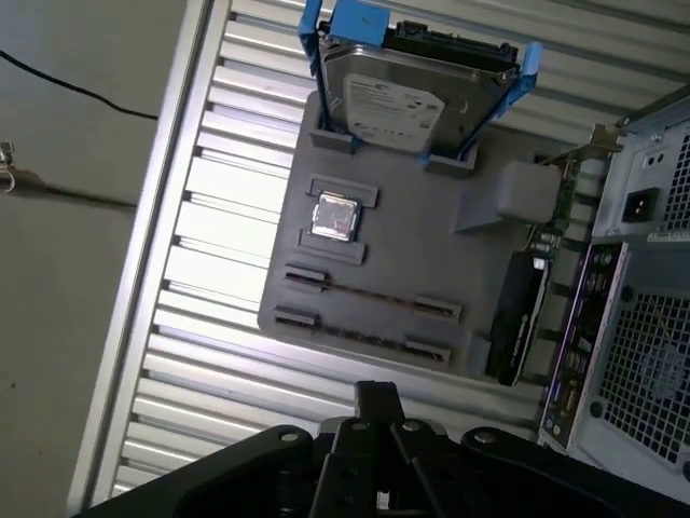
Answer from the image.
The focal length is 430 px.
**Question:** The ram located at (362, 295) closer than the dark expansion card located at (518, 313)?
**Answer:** no

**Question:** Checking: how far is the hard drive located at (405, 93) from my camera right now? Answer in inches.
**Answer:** approximately 9.5 inches

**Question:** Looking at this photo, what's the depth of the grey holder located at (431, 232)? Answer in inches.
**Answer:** approximately 13.9 inches

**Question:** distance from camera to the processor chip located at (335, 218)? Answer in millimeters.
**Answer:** approximately 343 millimeters

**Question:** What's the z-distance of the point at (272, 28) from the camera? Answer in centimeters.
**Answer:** approximately 36.2 centimeters

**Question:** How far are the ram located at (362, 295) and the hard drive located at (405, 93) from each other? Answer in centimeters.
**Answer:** approximately 16.8 centimeters

